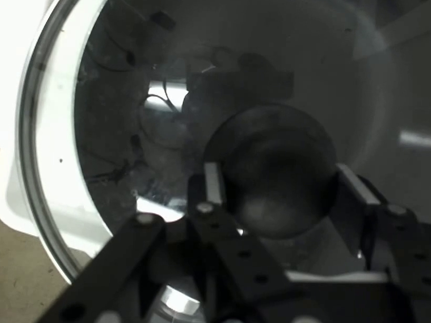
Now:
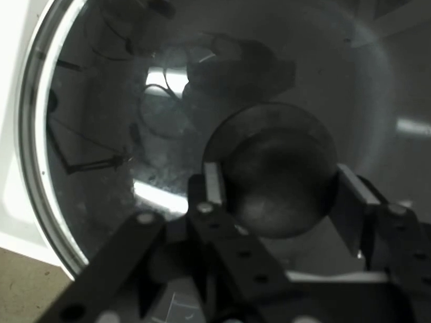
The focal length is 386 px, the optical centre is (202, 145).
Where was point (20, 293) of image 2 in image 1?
[23, 291]
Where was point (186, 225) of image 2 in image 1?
on the gripper
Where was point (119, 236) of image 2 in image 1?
on the gripper
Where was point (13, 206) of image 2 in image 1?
hidden
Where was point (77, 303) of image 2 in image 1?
on the gripper
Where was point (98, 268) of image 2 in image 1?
on the gripper
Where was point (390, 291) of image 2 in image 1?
on the gripper
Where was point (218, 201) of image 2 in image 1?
on the gripper
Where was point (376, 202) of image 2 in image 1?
on the gripper
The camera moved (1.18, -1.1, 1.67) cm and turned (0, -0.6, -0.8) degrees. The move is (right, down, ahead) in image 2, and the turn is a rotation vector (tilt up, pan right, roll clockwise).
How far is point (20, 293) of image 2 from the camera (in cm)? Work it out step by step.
Match in image 1: (23, 291)
Lens distortion: small
Corrected for the turn = (23, 291) rotated by (0, 0.6, 0.8) degrees = (26, 288)
Disparity in x = 26 - 20 = 6 px, too small to triangulate
Estimated depth ~ 120.7 cm
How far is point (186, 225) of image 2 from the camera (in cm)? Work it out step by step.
Match in image 1: it moves with the camera, so can't triangulate
Estimated depth ~ 12.6 cm
